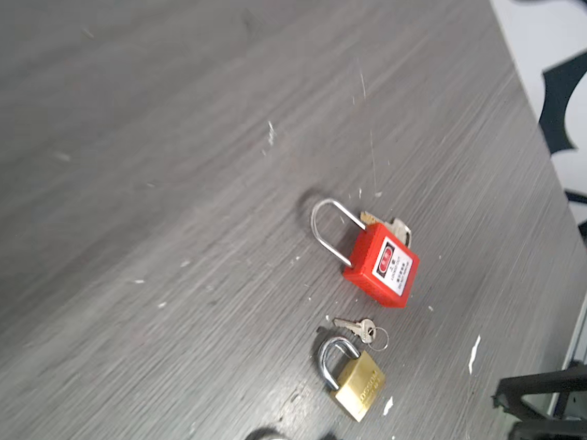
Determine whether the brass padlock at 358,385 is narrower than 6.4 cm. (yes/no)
Yes
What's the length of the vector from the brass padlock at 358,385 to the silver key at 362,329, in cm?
Looks like 3.5 cm.
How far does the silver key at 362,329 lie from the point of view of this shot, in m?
Estimated at 0.240 m.
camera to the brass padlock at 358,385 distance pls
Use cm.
Approximately 22.6 cm.
